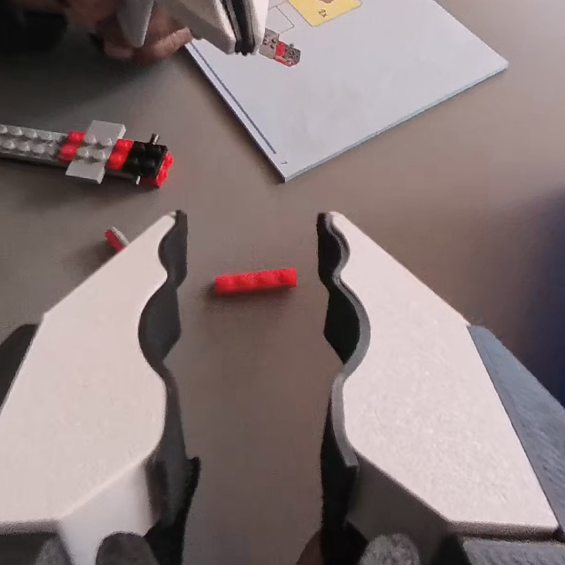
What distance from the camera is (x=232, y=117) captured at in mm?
249

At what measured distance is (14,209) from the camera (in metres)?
0.230

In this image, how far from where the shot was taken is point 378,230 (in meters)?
0.219

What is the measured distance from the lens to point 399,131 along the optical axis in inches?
9.49

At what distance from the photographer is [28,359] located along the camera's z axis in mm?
84

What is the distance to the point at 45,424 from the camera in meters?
0.074

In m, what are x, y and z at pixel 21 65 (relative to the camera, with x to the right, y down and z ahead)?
(-0.142, -0.118, 0.271)

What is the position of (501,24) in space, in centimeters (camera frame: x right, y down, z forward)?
(11.0, -13.2, 26.8)

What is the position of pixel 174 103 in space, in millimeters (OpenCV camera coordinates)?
(-55, -90, 254)

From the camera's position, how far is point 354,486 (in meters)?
0.073

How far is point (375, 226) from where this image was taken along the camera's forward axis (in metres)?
0.220

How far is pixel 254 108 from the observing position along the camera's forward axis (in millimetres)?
248
